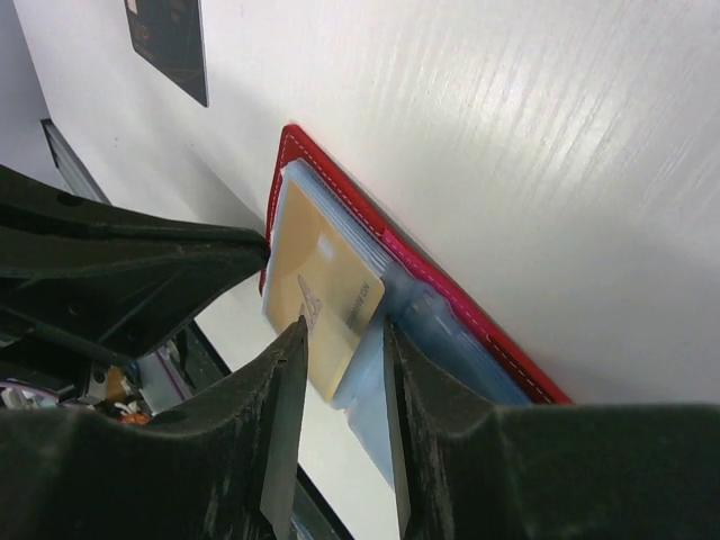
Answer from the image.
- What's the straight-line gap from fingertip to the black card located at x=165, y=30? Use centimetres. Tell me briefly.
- 16.9 cm in a straight line.
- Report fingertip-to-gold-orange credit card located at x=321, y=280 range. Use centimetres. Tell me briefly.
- 2.2 cm from the fingertips.
